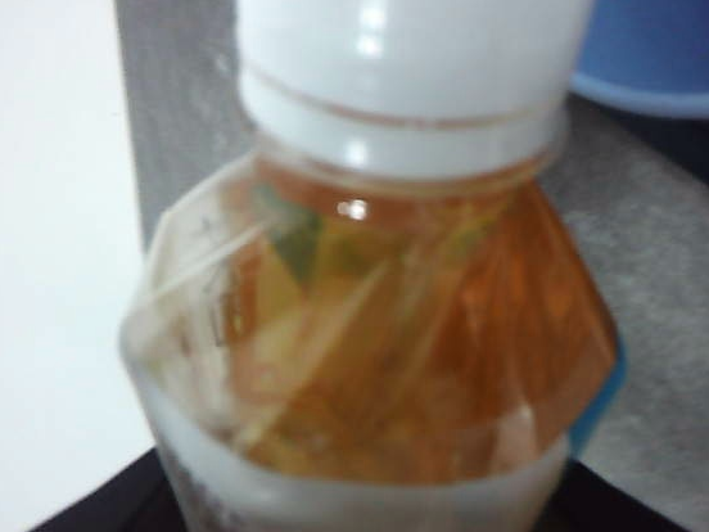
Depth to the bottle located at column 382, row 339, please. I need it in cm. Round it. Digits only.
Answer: 21
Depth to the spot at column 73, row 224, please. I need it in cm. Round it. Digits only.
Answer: 65
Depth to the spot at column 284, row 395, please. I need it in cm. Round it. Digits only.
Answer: 17
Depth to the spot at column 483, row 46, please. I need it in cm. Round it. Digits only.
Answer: 25
